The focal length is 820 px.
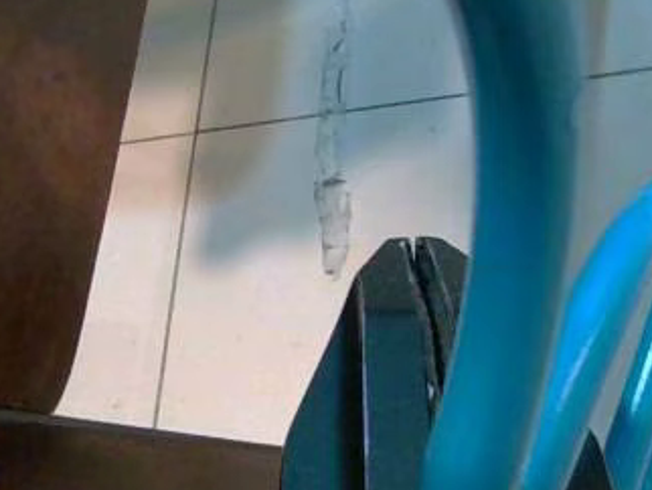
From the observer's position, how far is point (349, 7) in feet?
2.986

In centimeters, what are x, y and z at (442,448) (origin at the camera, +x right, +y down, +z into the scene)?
(0.9, 1.5, 6.4)

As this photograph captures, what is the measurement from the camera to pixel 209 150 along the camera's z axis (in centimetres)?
95.7

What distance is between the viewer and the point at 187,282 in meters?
0.911

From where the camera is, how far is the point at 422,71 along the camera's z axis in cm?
84.3

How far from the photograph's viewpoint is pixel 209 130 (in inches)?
37.96

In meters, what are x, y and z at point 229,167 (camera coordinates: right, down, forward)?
(-0.109, -0.090, 0.933)

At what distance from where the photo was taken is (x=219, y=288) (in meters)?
0.886

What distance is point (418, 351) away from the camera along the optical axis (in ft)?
0.260

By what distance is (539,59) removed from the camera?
0.048 metres

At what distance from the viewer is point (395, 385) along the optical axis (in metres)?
0.077

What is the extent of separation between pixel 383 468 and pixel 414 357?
12 millimetres

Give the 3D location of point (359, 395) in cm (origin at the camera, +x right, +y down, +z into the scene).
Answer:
(0.3, 1.4, 7.8)

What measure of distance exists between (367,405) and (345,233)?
0.749 meters
